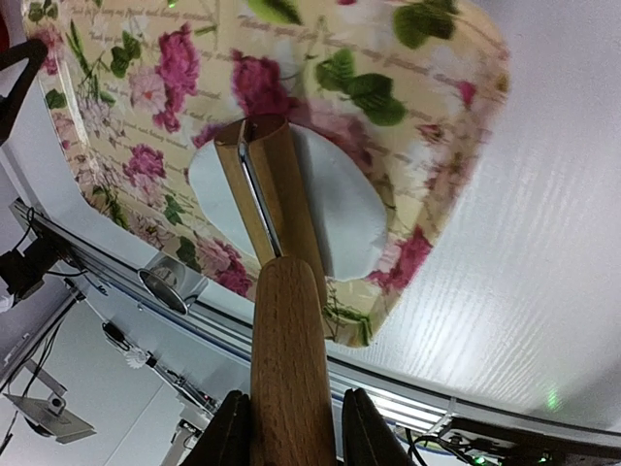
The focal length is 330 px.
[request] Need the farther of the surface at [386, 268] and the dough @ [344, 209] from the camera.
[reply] The surface at [386, 268]
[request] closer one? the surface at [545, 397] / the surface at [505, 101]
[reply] The surface at [505, 101]
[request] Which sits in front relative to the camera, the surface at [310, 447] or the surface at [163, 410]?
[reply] The surface at [310, 447]
